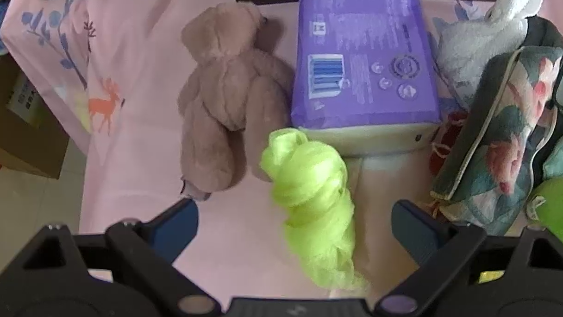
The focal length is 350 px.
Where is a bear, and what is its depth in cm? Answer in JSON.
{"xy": [228, 94], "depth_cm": 25.2}
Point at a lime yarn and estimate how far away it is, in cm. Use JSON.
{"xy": [314, 205], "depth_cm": 20.0}
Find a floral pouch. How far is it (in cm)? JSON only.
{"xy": [500, 126], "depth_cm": 19.1}
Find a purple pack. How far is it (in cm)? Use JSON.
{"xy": [362, 47], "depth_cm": 24.1}
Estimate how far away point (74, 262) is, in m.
0.07
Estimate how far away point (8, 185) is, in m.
1.09
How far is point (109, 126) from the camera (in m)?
0.38
